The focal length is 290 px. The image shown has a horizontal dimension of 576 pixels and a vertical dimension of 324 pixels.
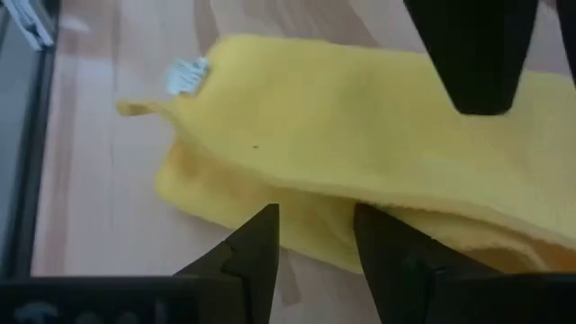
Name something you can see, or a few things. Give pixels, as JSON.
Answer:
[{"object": "small white tag", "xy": [186, 76]}]

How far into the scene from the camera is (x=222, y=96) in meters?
0.16

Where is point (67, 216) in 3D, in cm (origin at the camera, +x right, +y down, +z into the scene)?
(-13.6, 3.2, 17.6)

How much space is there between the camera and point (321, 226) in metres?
0.13

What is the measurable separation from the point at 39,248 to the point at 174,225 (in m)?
0.09

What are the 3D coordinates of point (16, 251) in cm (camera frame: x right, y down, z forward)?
(-16.3, 5.3, 17.2)

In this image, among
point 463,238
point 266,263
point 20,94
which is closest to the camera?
point 266,263

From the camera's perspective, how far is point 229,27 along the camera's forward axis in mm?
221

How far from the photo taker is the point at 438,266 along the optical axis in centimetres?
6.1

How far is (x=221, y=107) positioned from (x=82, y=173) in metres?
0.11

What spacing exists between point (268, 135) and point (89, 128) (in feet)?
0.48

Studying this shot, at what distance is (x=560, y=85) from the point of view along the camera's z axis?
5.60 inches

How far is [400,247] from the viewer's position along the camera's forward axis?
2.82 inches

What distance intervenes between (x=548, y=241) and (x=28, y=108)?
334mm

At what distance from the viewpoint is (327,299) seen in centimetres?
12.8

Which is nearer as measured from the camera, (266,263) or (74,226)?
(266,263)

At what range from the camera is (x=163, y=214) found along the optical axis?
0.16m

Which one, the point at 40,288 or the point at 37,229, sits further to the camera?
the point at 37,229
